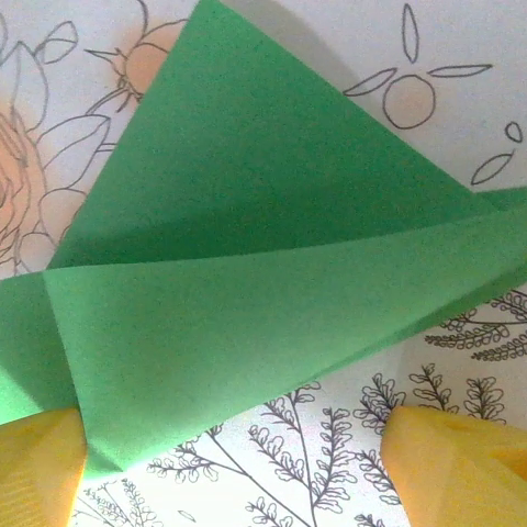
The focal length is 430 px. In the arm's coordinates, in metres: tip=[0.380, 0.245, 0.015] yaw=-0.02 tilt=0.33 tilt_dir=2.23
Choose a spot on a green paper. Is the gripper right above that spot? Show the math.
Green paper: at (260, 238)
Going straight down, the gripper lands at: (245, 416)
Error right in the picture ≈ 0.005 m
Error up in the picture ≈ 0.042 m
Picture right, in the arm's axes = (cos(yaw), sin(yaw)) = (cos(-0.02), sin(-0.02)) = (1.000, -0.020)
Picture up, in the arm's axes = (-sin(yaw), cos(yaw)) = (0.020, 1.000)
Move = error right × picture right + error up × picture up = 0.005 × (1.000, -0.020) + 0.042 × (0.020, 1.000) = (0.006, 0.042) m
Goal = tip + move = (0.380, 0.245) + (0.006, 0.042) = (0.386, 0.287) m
Length of the move = √(0.006² + 0.042²) = 0.042 m
Lined up (within 0.02 m)? 0.042 ≥ 0.02, so no
